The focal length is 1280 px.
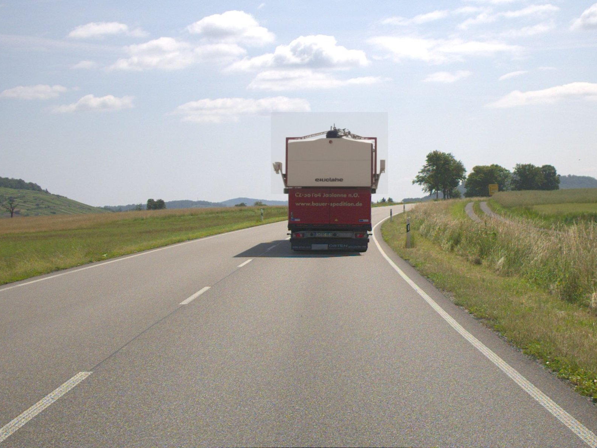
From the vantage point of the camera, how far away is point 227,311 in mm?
18130

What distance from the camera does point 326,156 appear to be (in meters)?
38.3

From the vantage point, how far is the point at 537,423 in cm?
894

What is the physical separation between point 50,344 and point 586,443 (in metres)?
7.26

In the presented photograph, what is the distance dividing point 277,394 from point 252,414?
0.96 meters

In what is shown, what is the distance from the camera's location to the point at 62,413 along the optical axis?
364 inches

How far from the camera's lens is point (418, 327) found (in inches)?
629

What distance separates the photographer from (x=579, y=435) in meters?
8.49

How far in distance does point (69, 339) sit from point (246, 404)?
523 centimetres

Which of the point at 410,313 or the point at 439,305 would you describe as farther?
the point at 439,305

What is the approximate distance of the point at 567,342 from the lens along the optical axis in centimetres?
1366

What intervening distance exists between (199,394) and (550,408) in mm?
2768

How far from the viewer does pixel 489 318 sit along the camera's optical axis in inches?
682

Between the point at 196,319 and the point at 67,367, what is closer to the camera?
the point at 67,367

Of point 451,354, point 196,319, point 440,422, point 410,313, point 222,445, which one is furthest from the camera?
point 410,313

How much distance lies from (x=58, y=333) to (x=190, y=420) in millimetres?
6478

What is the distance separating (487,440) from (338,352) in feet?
16.4

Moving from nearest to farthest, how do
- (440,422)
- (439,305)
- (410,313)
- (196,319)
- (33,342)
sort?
(440,422)
(33,342)
(196,319)
(410,313)
(439,305)

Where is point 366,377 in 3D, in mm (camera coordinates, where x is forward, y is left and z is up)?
(11221, -593, -1337)

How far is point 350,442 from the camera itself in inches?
326

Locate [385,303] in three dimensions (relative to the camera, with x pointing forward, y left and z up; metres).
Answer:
(19.77, -1.35, -1.23)

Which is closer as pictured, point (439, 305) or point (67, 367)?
point (67, 367)

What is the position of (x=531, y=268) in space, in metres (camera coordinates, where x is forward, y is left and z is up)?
(27.04, -4.93, -0.94)
